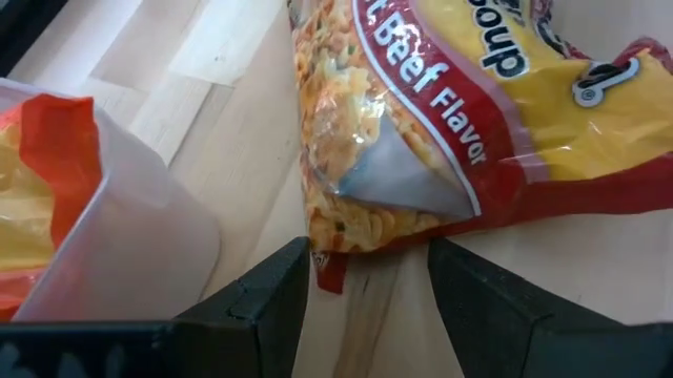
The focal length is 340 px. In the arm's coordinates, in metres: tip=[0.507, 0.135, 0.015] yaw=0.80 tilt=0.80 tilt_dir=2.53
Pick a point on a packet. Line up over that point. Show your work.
Packet: pixel (477, 131)
Spot straight below the gripper: (371, 251)
Error right in the image ≈ 0.029 m
Error up in the image ≈ 0.020 m
Image right, in the arm's axes = (cos(yaw), sin(yaw)) = (cos(0.80), sin(0.80)) = (0.697, 0.717)
Image up, in the arm's axes = (-sin(yaw), cos(yaw)) = (-0.717, 0.697)
Move = error right · image right + error up · image up = 0.029 · (0.697, 0.717) + 0.020 · (-0.717, 0.697) = (0.006, 0.035) m
Goal = tip + move = (0.507, 0.135) + (0.006, 0.035) = (0.513, 0.170) m
Distance to move = √(0.006² + 0.035²) = 0.036 m
Lined up before the move (within 0.02 m)? 0.036 ≥ 0.02, so no
